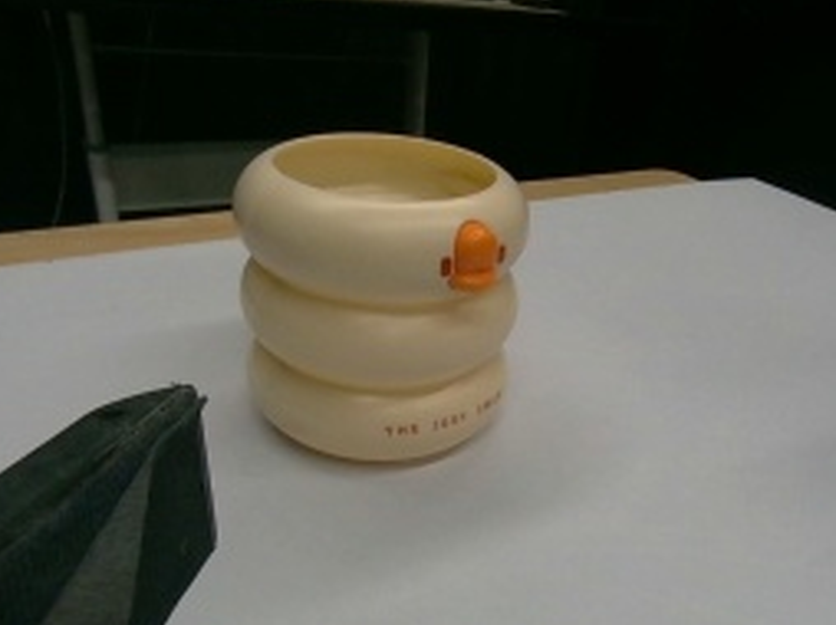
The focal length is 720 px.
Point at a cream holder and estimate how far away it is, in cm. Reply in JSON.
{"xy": [376, 215], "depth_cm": 21.6}
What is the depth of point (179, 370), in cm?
30.0
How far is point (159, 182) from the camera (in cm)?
160.8
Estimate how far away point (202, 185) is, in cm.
165.9
